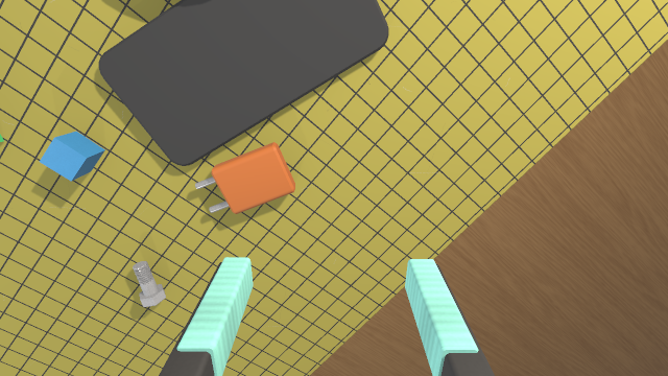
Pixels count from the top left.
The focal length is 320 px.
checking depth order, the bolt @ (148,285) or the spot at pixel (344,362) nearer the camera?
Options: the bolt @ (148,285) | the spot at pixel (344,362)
the bolt @ (148,285)
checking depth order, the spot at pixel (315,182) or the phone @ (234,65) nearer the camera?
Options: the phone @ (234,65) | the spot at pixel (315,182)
the phone @ (234,65)
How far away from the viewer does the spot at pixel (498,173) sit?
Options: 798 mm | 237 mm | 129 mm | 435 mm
237 mm
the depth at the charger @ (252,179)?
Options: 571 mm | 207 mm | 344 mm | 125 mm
207 mm
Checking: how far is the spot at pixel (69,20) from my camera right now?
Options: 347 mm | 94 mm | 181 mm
181 mm
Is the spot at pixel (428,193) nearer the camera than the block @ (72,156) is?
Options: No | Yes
No
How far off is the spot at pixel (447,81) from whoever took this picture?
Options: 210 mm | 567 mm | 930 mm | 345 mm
210 mm
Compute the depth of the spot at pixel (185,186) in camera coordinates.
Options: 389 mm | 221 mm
221 mm
